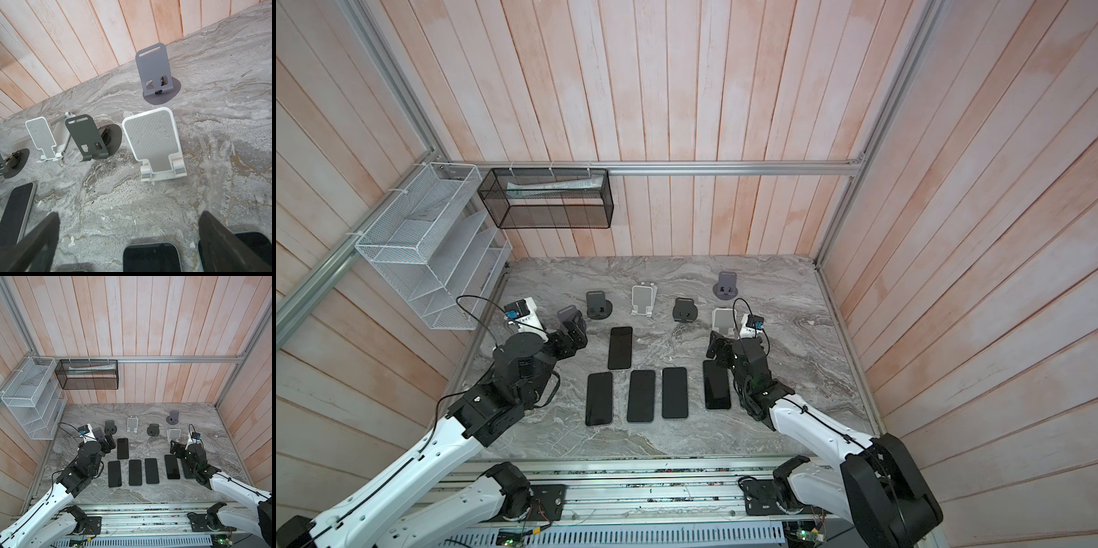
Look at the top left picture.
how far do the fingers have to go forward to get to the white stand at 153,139 11.6 cm
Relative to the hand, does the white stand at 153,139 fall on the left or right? right
